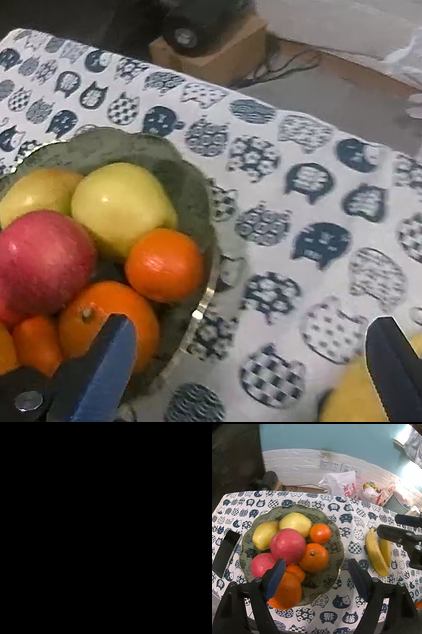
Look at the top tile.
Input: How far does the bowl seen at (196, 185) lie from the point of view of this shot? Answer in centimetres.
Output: 27.0 centimetres
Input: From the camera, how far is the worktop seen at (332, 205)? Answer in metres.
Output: 0.272 metres
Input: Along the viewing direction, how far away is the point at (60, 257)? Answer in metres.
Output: 0.223 metres
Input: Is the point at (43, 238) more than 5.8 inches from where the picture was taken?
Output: Yep
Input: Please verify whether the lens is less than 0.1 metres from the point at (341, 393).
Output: Nope
